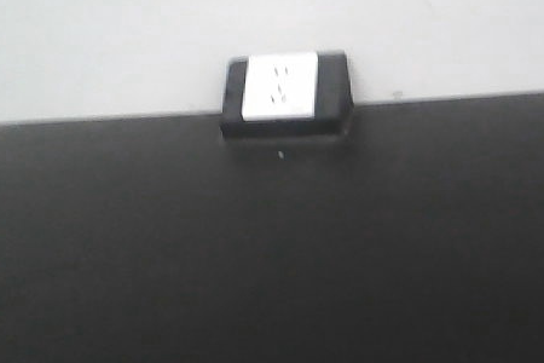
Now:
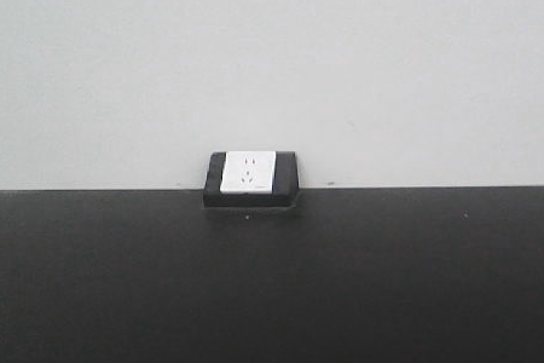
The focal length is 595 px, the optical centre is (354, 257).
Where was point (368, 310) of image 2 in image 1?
[466, 329]
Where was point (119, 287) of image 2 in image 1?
[98, 283]
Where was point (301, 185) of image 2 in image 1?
[356, 100]
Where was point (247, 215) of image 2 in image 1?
[281, 152]
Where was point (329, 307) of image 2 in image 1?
[403, 324]
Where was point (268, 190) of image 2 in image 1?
[309, 112]
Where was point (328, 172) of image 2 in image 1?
[395, 77]
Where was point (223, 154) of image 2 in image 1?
[244, 63]
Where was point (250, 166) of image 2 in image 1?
[283, 78]
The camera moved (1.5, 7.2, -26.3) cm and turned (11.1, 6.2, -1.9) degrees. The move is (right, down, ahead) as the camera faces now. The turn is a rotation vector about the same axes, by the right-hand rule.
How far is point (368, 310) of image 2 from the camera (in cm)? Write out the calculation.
Match in image 1: (466, 329)
Lens distortion: small
With the camera's turn undone = (466, 329) rotated by (-11.1, -6.2, 1.9) degrees = (399, 451)
Parallax in y = 451 − 310 = 141 px
Pixels from centre = 451 − 257 = 194 px
Depth = (focal length × move down − pixels from centre × move ahead) ÷ parallax = (595 × 7.2 − 194 × (-26.3)) ÷ 141 = (4284 − (-5102.2)) ÷ 141 = 9386.2 ÷ 141 = 66.6 cm
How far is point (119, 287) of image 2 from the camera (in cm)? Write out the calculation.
Match in image 1: (98, 283)
Lens distortion: small
With the camera's turn undone = (98, 283) rotated by (-11.1, -6.2, 1.9) degrees = (6, 395)
Parallax in x = 6 − 119 = -113 px
Pixels from centre = 6 − 354 = -348 px
Depth = (focal length × move right − pixels from centre × move ahead) ÷ parallax = (595 × 1.5 − (-348) × (-26.3)) ÷ (-113) = (892.5 − 9152.4) ÷ (-113) = -8259.9 ÷ (-113) = 73.1 cm
